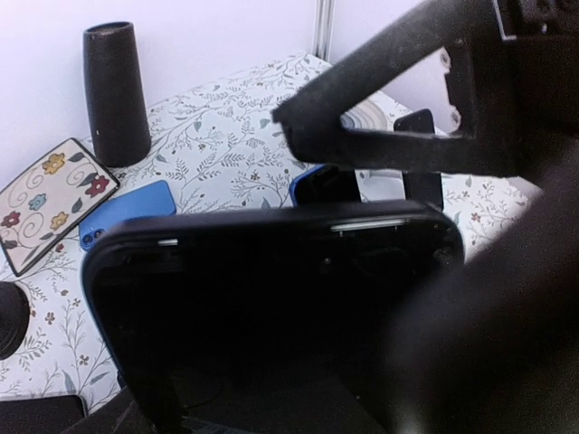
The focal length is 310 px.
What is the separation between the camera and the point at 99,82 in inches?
13.14

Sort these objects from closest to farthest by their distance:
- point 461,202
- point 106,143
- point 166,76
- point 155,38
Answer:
point 106,143 → point 461,202 → point 155,38 → point 166,76

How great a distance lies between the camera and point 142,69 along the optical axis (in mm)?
495

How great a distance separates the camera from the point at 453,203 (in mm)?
428

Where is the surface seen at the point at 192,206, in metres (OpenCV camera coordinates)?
(-0.128, -0.008, 0.407)

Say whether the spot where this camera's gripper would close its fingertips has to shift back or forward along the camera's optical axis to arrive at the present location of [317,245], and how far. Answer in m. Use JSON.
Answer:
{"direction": "back", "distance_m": 0.046}

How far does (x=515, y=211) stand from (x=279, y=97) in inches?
19.10

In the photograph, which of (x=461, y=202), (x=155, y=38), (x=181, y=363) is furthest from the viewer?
(x=155, y=38)

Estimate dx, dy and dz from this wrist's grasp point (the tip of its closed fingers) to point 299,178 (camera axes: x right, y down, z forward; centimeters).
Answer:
(1.1, -8.0, 16.5)

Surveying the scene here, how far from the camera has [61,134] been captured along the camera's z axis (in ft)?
1.504

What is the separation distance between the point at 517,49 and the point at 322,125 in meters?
0.071

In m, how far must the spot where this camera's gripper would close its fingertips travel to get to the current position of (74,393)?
0.315

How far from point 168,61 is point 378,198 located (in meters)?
0.460

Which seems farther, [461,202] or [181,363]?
[461,202]

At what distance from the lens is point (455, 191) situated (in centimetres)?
44.5

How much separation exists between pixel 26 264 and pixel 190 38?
0.485 m

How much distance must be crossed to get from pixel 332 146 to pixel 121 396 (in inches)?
3.39

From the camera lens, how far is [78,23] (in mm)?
356

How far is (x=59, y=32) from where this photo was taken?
0.343 metres

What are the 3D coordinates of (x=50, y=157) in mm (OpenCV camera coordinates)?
(-432, -100, 445)

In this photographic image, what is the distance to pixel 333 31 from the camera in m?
0.678

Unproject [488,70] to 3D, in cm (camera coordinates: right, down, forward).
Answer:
(6.2, -4.3, 7.4)

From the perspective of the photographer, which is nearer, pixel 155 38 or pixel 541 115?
pixel 541 115

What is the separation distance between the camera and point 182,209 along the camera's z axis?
1.326ft

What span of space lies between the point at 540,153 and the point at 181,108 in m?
0.583

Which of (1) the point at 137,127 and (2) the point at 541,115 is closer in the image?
(2) the point at 541,115

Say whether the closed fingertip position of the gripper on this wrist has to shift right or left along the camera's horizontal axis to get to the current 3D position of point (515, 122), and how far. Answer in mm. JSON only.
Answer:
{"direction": "right", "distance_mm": 75}
